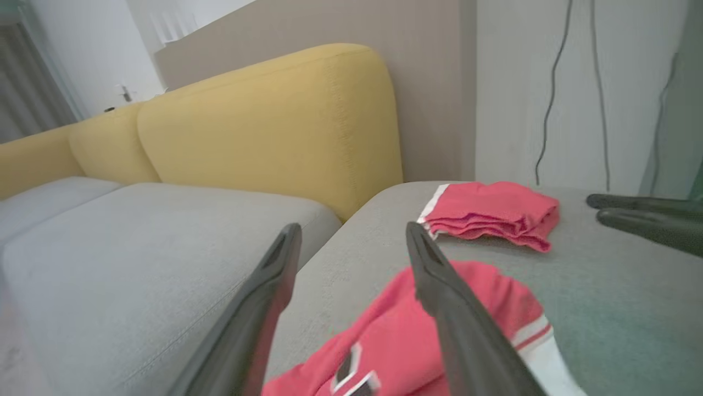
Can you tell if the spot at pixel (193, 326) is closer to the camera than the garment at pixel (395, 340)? No.
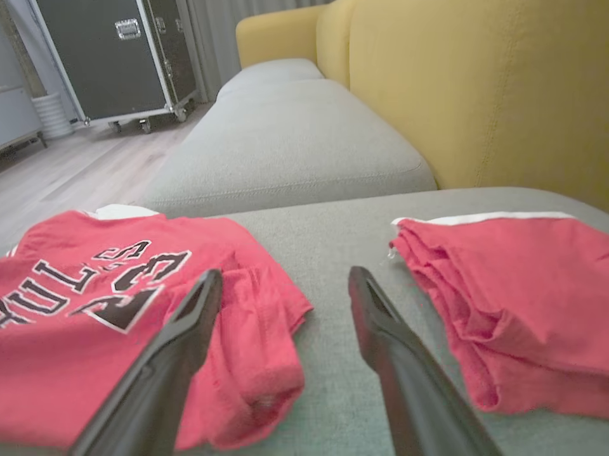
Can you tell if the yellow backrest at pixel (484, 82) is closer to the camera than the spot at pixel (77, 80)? Yes.
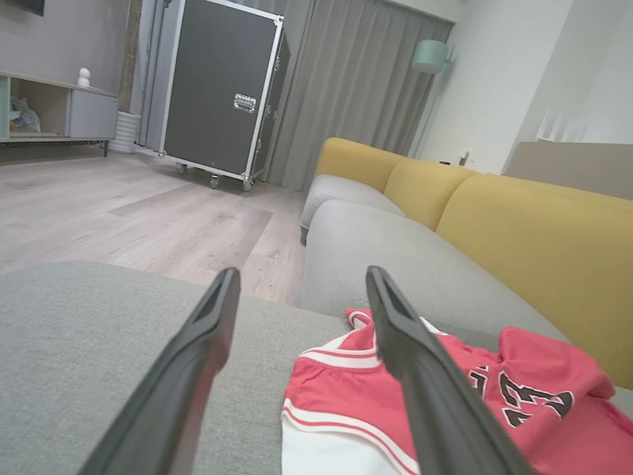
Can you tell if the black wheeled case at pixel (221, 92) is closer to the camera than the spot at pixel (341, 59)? Yes.
